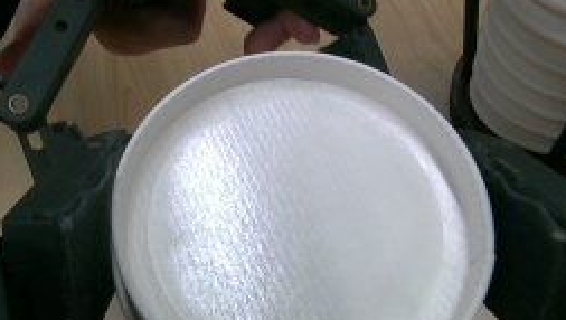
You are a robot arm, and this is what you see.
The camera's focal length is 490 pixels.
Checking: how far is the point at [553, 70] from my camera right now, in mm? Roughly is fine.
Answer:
195mm.
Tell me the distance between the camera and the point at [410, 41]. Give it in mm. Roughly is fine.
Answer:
304mm.
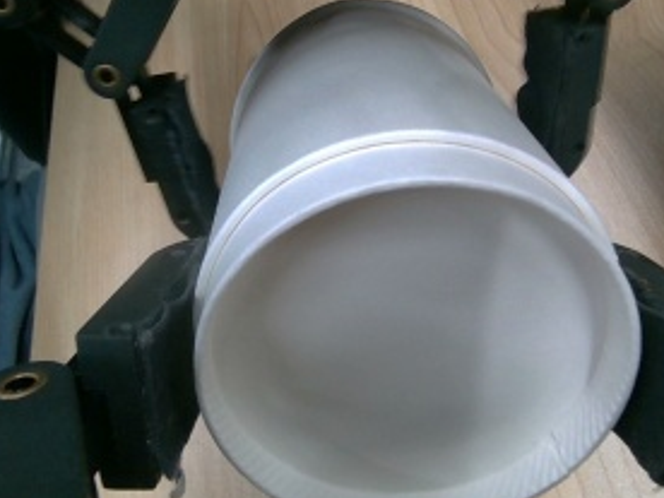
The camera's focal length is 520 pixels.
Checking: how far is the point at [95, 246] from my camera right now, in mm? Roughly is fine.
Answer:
256mm.
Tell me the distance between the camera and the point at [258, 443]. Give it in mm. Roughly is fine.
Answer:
77mm.
